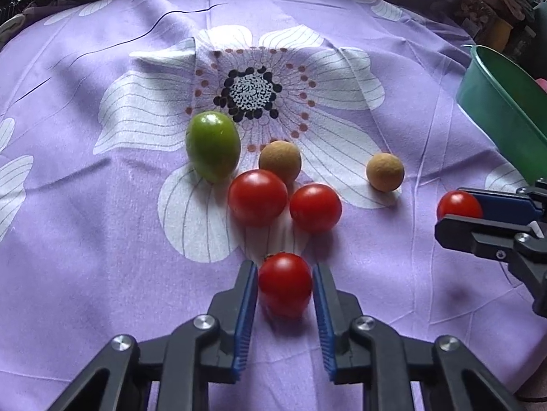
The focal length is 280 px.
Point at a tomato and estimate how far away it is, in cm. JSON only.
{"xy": [316, 207], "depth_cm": 14.5}
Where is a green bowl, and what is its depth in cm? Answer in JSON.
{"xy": [504, 101], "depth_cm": 16.6}
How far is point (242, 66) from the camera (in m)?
0.195
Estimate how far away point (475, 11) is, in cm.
42.9
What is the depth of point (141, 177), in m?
0.132
